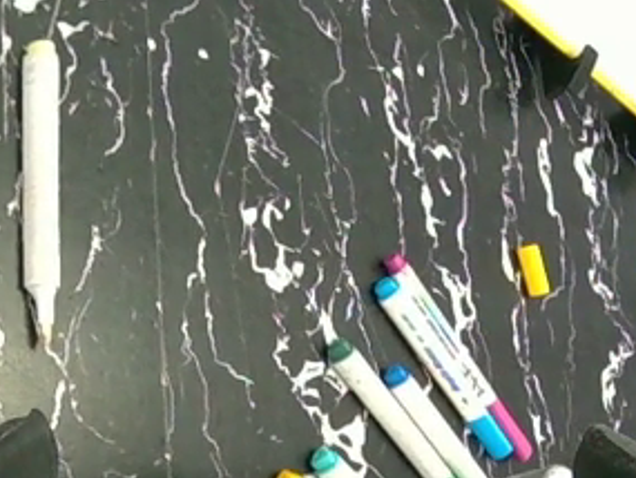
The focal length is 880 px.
I want to know how far pixel <467, 217> is from the camera. Give it in millimeters.
Answer: 505 millimetres
Tell me the distance between the camera and pixel <420, 220>. Give it in millimeters.
Answer: 474 millimetres
Work out how far pixel <161, 405> is from pixel <465, 52>. Give it in millimeters.
Answer: 309 millimetres
So how far away from us is pixel <88, 298> in this picture in millimeters?
Answer: 326 millimetres
Pixel <161, 405> or pixel <465, 52>, which one's closer?
Answer: pixel <161, 405>
Can you tell if pixel <32, 220> is more than 160 millimetres away from the camera? Yes or no?
Answer: yes
depth from camera for pixel <179, 452>
Give it in millimeters.
Answer: 336 millimetres
how far apart pixel <32, 220> and pixel <179, 452>
Give it in millimeters.
Answer: 104 millimetres
